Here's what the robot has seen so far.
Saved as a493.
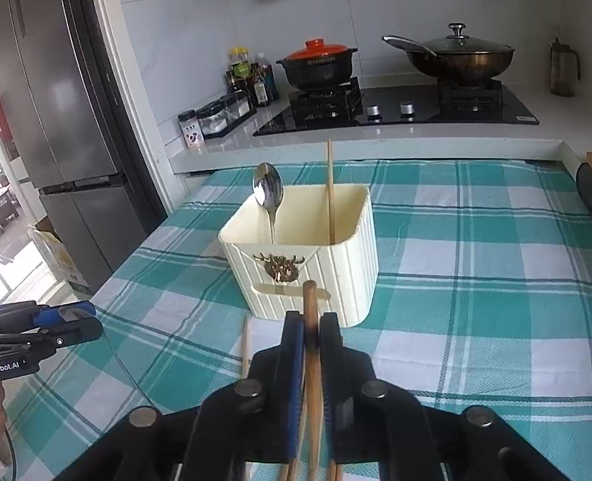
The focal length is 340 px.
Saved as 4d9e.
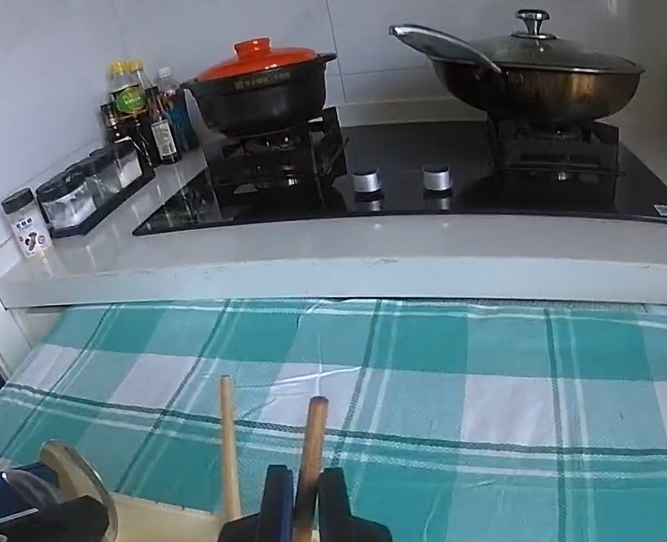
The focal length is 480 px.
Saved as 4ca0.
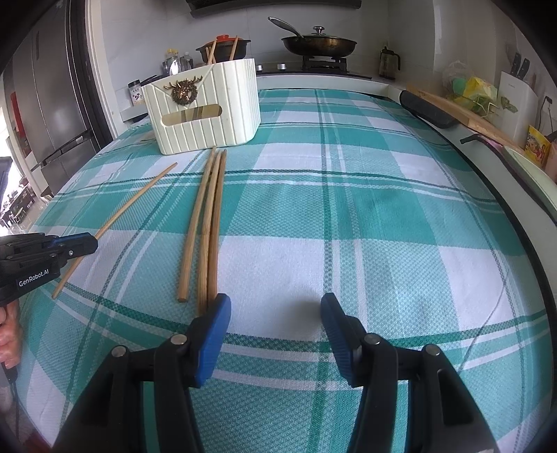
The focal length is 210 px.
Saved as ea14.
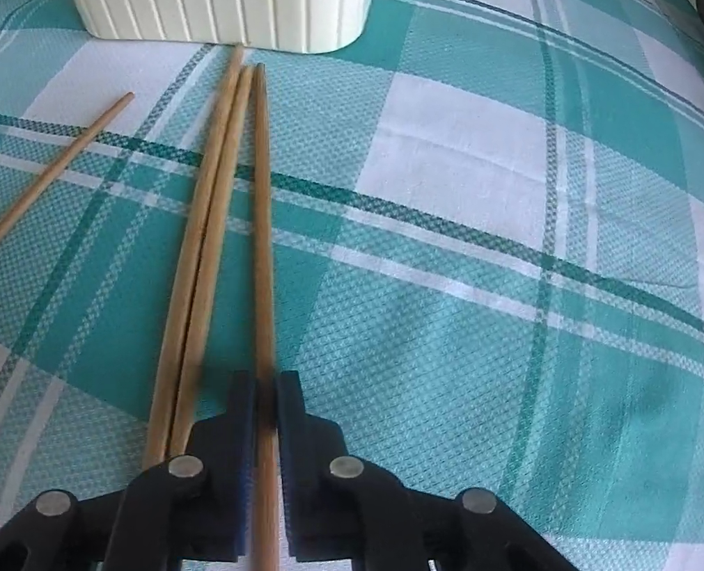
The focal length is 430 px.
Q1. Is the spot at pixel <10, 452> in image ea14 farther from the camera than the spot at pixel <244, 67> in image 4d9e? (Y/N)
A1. N

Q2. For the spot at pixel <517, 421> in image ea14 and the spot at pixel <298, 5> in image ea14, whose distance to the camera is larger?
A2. the spot at pixel <298, 5> in image ea14

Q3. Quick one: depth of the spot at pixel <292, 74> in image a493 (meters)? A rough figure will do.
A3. 0.93 m

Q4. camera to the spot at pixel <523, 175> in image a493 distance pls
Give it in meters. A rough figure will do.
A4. 0.56 m

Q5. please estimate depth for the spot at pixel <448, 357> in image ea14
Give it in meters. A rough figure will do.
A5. 0.14 m

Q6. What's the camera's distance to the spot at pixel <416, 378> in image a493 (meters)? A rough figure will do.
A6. 0.32 m

